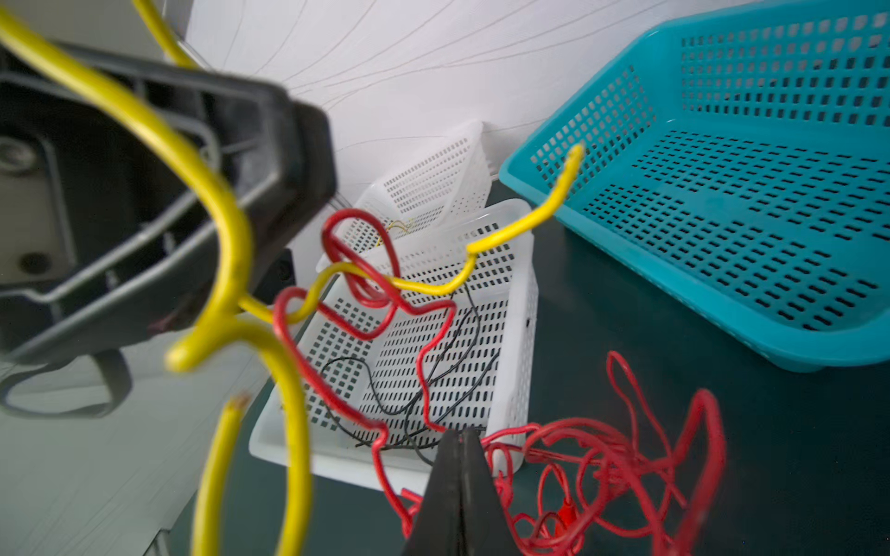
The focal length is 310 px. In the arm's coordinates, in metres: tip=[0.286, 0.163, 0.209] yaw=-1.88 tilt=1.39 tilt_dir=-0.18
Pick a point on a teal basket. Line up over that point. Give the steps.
Teal basket: pixel (730, 190)
Going straight down, the gripper lands: below the picture
Gap right in the picture: about 0.207 m
Gap up in the picture: about 0.257 m
Picture right, in the arm's axes = (cos(yaw), sin(yaw)) = (cos(-1.88), sin(-1.88)) = (-0.304, -0.953)
Picture up, in the arm's axes = (-sin(yaw), cos(yaw)) = (0.953, -0.304)
Move = gap right * picture right + gap up * picture up = 0.207 * (-0.304, -0.953) + 0.257 * (0.953, -0.304) = (0.182, -0.275) m
Target = tip + move = (0.286, 0.163) + (0.182, -0.275) = (0.468, -0.112) m
Length of the move = sqrt(0.182^2 + (-0.275)^2) = 0.330 m
Lined up to begin with (within 0.02 m)? 0.330 >= 0.02, so no
